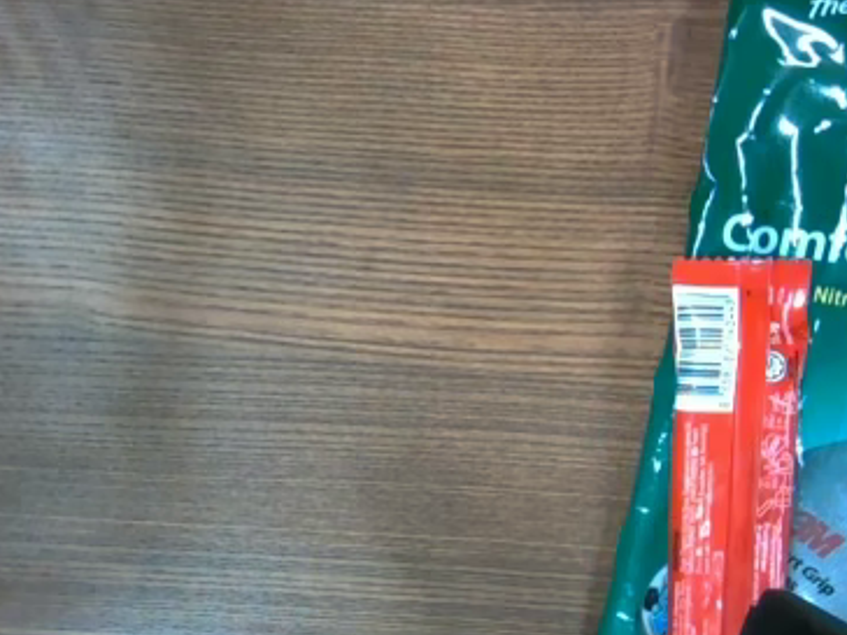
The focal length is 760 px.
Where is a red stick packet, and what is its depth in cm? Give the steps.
Position in the image: (741, 298)
Endpoints: (671, 521), (789, 525)
Size in pixels = sqrt((789 - 671)^2 + (525 - 521)^2) = 118 px
Physical size: about 2.8 cm
Depth = focal length * physical size / size in pixels = 760 * 2.8 / 118 = 18.0 cm
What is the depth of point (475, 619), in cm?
22.1
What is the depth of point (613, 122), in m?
0.21
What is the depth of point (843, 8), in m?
0.19
